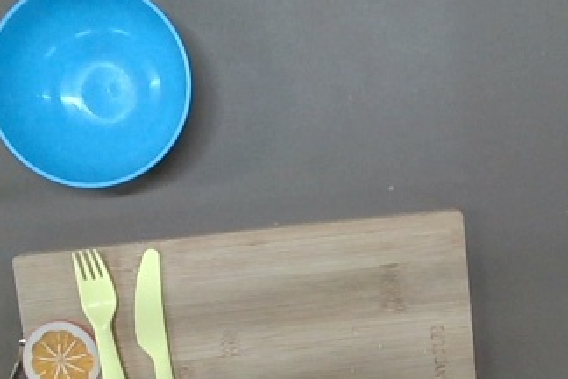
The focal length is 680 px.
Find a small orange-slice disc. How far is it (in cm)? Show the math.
Pixel: (60, 351)
Edges: (23, 360), (99, 360)
Apparent size = 99 - 23 = 76 px
Physical size ≈ 5.6 cm
Depth = focal length × physical size / apparent size = 680 × 5.6 / 76 = 50.1 cm
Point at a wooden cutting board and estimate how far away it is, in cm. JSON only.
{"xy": [325, 351], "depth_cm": 50.1}
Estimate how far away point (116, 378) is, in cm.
49.5
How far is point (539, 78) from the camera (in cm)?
49.8
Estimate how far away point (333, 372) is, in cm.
50.3
